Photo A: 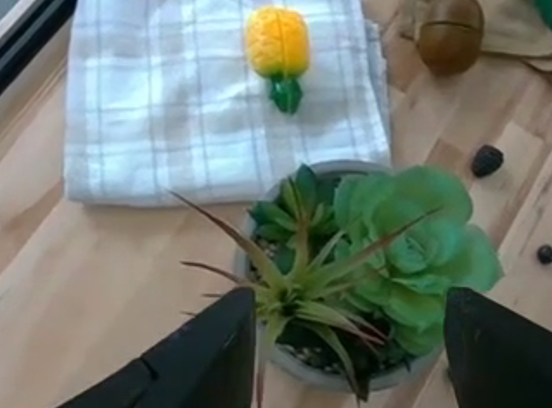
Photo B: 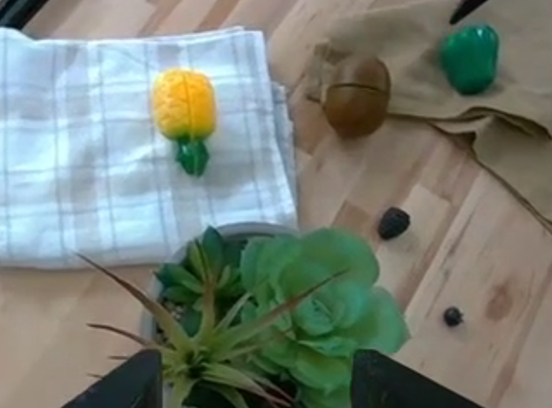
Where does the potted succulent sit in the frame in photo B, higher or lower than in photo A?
Lower.
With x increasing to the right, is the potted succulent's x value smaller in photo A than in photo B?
No.
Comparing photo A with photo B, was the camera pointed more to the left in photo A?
Yes.
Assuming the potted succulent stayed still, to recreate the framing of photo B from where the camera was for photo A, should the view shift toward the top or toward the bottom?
Toward the top.
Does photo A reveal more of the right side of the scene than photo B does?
No.
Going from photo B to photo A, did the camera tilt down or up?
Down.
